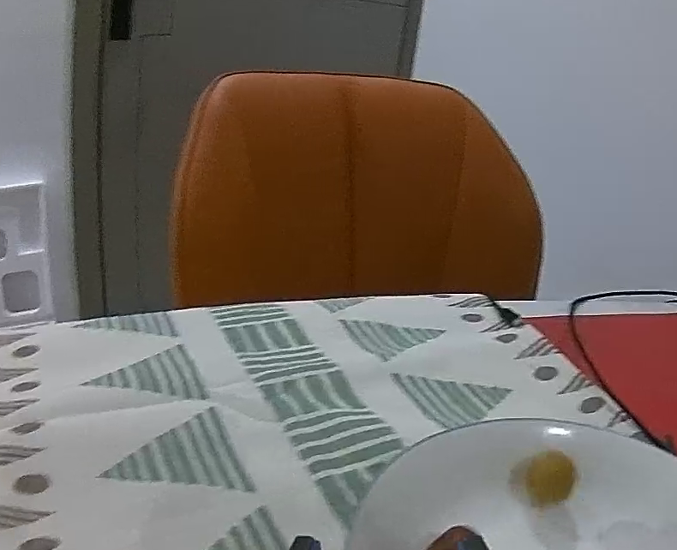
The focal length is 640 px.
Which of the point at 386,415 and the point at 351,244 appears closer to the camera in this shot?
the point at 386,415

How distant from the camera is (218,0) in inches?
58.74

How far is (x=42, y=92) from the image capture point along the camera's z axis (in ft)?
4.666

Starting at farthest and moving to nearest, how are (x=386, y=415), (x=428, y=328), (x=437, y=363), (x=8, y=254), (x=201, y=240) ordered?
(x=8, y=254)
(x=201, y=240)
(x=428, y=328)
(x=437, y=363)
(x=386, y=415)

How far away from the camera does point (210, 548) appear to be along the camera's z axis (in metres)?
0.260

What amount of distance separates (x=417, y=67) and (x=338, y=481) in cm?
157.5

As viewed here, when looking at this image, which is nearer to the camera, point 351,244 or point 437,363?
point 437,363

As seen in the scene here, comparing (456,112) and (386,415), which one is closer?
(386,415)

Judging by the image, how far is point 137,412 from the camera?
13.71 inches

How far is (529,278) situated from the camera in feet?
2.691

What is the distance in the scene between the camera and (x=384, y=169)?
797 mm

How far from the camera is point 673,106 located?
92.7 cm

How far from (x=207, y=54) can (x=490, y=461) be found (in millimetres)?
1464

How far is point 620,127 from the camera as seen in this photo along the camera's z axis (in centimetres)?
104.4

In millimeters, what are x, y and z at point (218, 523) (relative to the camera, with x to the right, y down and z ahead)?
(-57, 112, 275)

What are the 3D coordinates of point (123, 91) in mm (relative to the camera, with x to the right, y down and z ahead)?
(-535, -476, 1498)

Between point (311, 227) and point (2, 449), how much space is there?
49.5 cm

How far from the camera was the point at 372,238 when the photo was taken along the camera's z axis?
80.8cm

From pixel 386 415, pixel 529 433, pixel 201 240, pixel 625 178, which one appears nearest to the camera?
pixel 529 433

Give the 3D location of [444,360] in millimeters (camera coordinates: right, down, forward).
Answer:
(73, 58, 432)

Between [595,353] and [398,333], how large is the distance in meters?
0.170

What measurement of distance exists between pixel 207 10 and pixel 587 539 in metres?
1.529

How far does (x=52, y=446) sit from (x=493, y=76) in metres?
1.320
